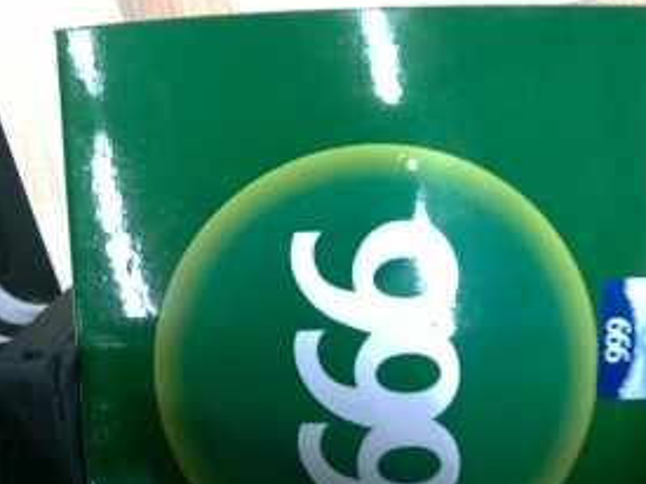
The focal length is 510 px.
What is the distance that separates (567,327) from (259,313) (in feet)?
0.128

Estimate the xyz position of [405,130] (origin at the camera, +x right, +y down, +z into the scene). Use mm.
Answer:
(10, -14, 63)

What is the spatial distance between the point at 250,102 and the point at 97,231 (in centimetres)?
2.5

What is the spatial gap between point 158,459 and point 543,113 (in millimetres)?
66

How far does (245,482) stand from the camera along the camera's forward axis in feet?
0.220

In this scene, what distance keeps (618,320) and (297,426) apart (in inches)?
1.71

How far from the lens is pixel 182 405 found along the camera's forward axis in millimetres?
66

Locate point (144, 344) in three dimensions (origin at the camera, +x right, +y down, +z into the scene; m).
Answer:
(-0.023, 0.013, 0.066)

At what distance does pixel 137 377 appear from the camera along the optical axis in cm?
6.6

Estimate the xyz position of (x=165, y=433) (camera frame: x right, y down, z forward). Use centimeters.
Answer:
(-2.1, 2.6, 6.7)

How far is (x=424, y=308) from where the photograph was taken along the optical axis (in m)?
0.065

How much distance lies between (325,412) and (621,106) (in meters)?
0.053

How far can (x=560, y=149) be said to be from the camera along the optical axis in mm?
63

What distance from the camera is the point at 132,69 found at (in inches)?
2.44

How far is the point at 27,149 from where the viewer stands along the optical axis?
134 millimetres

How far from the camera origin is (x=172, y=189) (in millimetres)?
63

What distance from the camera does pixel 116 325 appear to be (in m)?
0.065

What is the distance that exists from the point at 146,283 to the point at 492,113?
48mm
